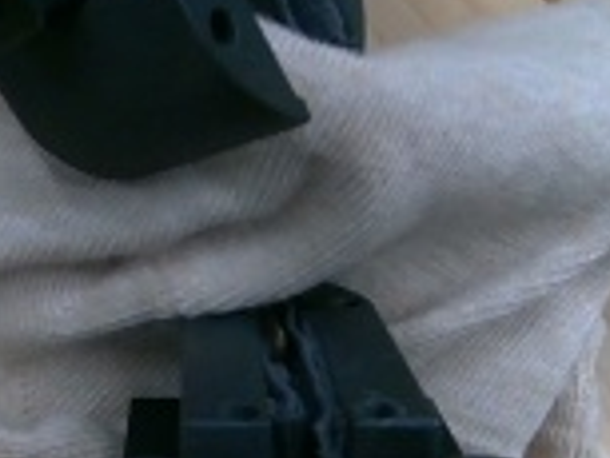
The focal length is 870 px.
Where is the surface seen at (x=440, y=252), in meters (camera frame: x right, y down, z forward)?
(0.013, 0.002, 0.086)

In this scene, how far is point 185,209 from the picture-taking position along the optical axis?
7.4 centimetres

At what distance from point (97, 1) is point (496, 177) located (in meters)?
0.04

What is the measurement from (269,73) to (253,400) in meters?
0.03

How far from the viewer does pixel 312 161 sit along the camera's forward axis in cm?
7.8

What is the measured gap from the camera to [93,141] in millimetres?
74

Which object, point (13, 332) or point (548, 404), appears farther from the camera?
point (548, 404)

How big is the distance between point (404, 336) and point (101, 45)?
4.2cm

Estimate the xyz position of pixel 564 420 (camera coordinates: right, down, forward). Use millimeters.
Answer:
(30, 23, 105)

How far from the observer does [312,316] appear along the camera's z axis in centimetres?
8.1

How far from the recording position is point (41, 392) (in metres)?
0.08

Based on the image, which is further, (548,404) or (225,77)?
(548,404)

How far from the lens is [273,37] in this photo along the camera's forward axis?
7.8cm

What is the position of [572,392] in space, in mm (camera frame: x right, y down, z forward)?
(31, 19, 105)

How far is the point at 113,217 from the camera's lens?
73 mm

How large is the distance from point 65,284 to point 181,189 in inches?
0.56

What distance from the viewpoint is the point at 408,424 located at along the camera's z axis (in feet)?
0.22

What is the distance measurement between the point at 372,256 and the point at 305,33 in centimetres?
2.2

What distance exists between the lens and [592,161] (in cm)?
8.6
